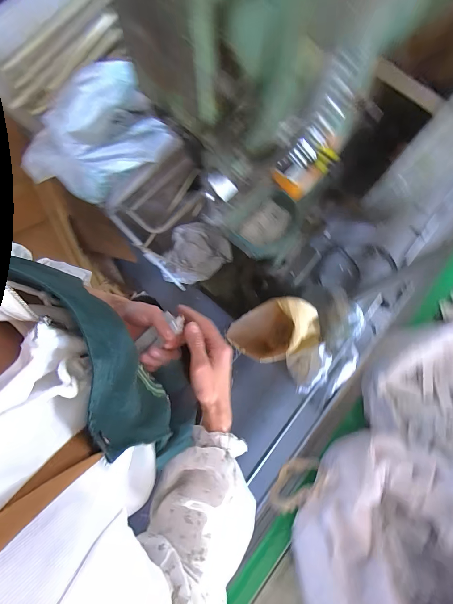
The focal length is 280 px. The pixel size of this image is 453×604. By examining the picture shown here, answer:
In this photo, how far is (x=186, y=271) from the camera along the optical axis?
136.1 cm

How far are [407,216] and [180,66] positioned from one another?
4.861 feet

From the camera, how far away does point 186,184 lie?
153.4 cm

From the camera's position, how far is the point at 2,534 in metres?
0.14

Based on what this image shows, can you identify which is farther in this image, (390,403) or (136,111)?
(136,111)

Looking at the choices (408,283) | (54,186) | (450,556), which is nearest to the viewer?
(450,556)

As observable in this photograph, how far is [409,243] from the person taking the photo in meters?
1.36

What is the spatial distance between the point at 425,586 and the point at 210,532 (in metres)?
0.43

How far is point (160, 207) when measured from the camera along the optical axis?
1.47 meters

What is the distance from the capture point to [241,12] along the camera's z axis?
0.18 m

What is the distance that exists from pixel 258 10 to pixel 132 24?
9.7cm

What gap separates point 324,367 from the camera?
1.21 meters

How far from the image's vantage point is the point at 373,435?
18.55 inches

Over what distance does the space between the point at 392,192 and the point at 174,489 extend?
64.1 centimetres

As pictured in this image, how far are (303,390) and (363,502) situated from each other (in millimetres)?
850

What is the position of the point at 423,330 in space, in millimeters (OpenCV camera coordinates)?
(380, 55, 544)

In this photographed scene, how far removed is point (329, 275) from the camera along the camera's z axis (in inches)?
58.04

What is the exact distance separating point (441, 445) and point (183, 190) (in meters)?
1.46

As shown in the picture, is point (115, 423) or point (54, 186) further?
point (54, 186)

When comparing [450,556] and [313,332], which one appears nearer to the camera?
[450,556]

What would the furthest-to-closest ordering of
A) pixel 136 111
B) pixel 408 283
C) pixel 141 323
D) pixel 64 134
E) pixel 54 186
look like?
1. pixel 54 186
2. pixel 408 283
3. pixel 136 111
4. pixel 64 134
5. pixel 141 323

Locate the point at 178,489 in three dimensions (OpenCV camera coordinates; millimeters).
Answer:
(-58, 228, 343)

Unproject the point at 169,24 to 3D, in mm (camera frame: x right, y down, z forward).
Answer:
(-36, -178, 180)
